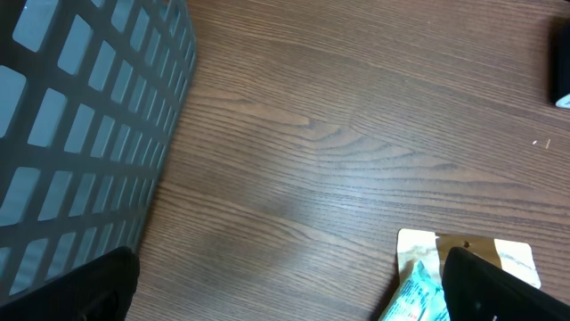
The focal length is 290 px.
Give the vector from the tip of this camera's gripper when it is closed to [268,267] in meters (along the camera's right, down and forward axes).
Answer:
(-0.020, 0.088, 0.234)

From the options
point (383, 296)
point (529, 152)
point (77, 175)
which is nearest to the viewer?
point (77, 175)

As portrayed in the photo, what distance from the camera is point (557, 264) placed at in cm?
34.1

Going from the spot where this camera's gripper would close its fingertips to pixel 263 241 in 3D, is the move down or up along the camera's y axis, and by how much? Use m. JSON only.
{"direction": "down", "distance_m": 0.058}

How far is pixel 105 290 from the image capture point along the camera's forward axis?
0.077 metres

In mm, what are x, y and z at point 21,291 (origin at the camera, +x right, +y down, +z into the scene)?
(-143, 70, 155)

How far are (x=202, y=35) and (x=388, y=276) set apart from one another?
1.209 ft

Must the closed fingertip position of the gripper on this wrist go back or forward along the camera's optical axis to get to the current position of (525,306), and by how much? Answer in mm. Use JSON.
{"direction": "back", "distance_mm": 34}

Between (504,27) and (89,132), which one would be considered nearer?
(89,132)

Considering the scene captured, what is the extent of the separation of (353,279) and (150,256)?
23.3 cm

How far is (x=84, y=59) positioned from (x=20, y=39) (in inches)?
1.50

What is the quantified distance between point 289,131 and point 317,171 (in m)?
0.059

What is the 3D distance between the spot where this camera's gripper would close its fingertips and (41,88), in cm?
13.6

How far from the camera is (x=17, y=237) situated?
0.142 metres

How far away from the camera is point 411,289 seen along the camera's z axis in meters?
0.302

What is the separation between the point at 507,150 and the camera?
35.7cm

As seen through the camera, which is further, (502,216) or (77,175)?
(502,216)

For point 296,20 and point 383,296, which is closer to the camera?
point 383,296

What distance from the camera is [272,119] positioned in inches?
13.81

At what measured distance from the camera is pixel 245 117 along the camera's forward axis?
350 mm

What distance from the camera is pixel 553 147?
35.9 cm

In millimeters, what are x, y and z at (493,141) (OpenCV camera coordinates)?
(259, -25, 357)

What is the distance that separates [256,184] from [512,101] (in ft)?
1.119

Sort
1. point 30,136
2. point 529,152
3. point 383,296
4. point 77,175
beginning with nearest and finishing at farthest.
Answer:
point 30,136
point 77,175
point 383,296
point 529,152

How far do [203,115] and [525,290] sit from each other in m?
0.333

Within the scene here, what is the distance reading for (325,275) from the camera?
33.0cm

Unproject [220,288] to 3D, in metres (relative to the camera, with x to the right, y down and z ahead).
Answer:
(-0.075, 0.143, 0.325)
